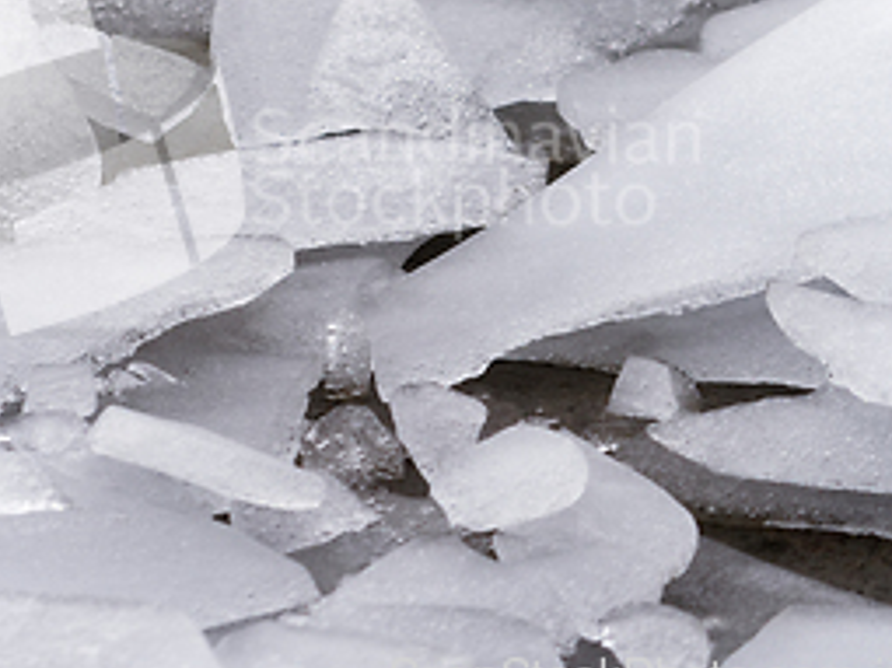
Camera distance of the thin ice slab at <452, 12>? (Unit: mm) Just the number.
1602
